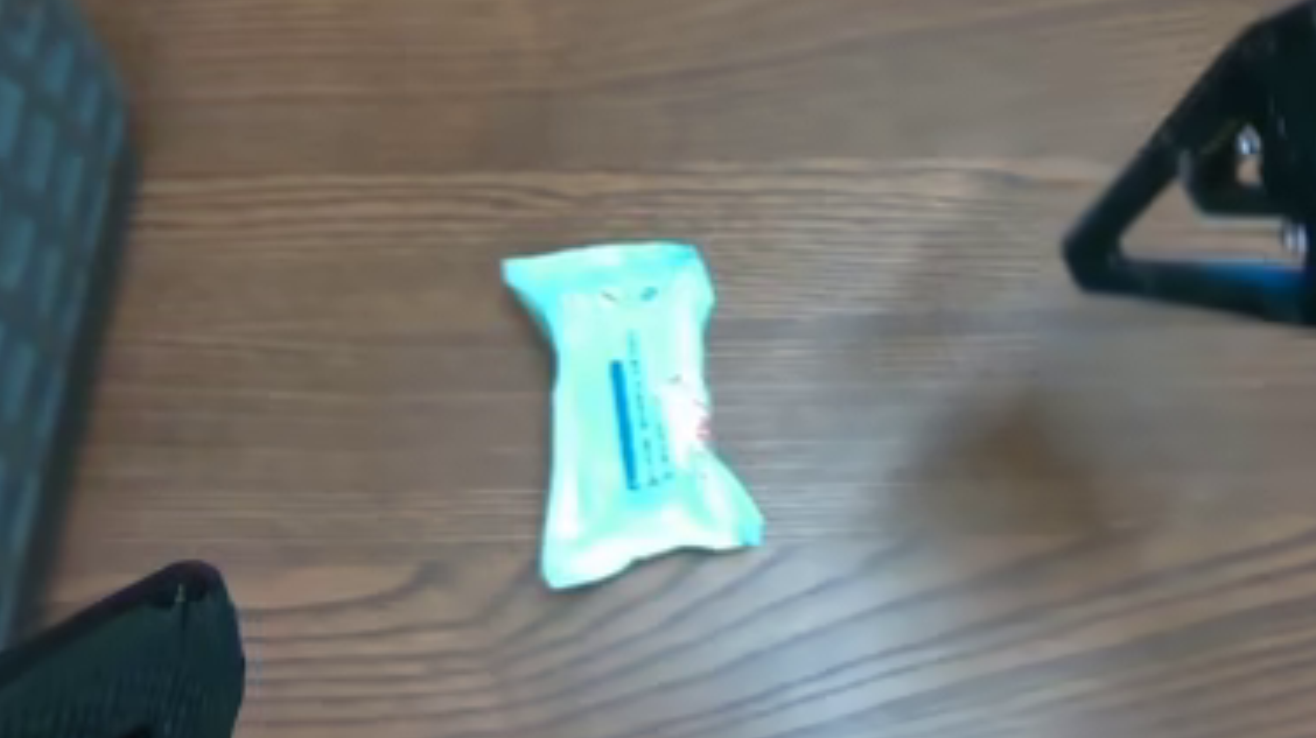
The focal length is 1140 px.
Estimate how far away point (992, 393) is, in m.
0.462
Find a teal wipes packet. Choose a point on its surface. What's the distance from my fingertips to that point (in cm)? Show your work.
Where the fingertips would meet: pixel (807, 629), depth: about 9.5 cm
Teal wipes packet: pixel (649, 498), depth: about 40.1 cm
Ahead = object depth - fingertip depth = 40.1 - 9.5 = 30.6 cm
Right of the fingertips: about -5.9 cm
Down from the fingertips: about 6.2 cm
Distance = sqrt(ahead^2 + right^2 + down^2) = sqrt(30.6^2 + (-5.9)^2 + 6.2^2) = 31.8 cm
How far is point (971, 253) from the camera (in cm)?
48.6
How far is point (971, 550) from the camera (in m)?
0.435
